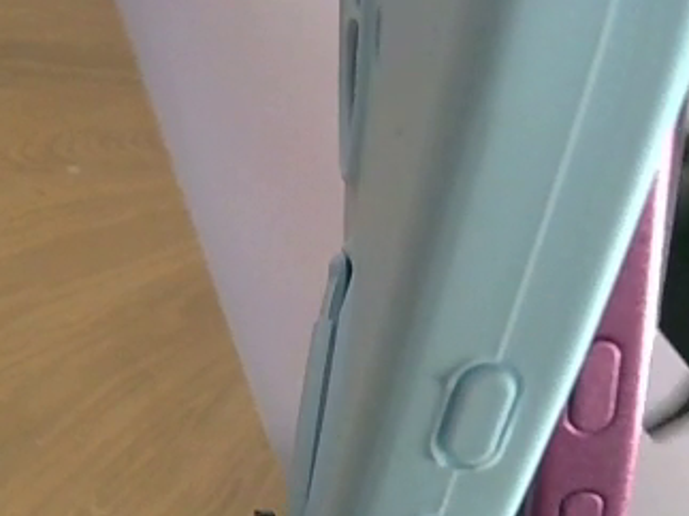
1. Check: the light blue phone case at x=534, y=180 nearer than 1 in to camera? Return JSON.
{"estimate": false}
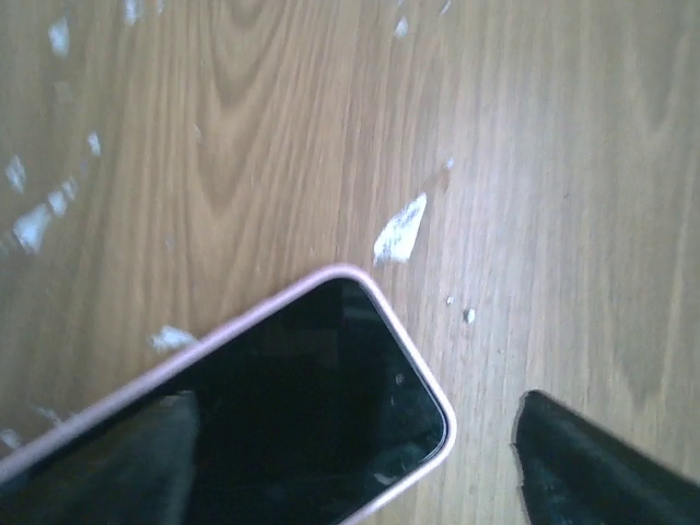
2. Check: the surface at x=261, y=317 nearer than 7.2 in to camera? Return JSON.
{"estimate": true}
